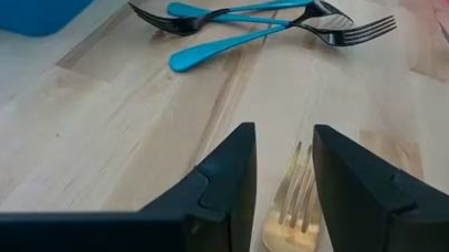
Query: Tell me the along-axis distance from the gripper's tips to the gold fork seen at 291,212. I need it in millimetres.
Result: approx. 62 mm
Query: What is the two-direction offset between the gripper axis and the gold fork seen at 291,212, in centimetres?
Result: 1.1 cm right, 8.2 cm down
